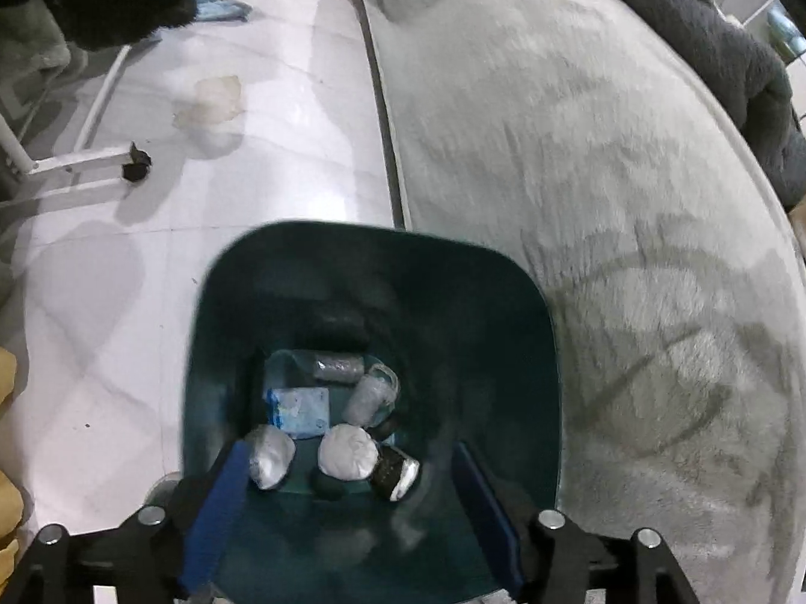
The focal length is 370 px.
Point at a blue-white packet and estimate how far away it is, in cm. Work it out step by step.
Location: (298, 410)
Edge pixels: (270, 415), (330, 412)
Size in pixels = √((330 - 270)² + (415 - 412)²) = 60 px
Real size ≈ 7.3 cm
Distance = focal length × real size / size in pixels = 370 × 7.3 / 60 = 45.0 cm
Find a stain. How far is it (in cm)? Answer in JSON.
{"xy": [210, 100], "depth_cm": 52.7}
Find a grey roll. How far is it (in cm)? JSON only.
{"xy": [337, 369], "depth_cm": 45.9}
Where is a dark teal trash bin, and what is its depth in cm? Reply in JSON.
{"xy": [502, 323], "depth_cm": 26.8}
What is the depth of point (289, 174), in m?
0.527
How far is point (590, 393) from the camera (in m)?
0.187
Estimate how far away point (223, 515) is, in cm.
8.9
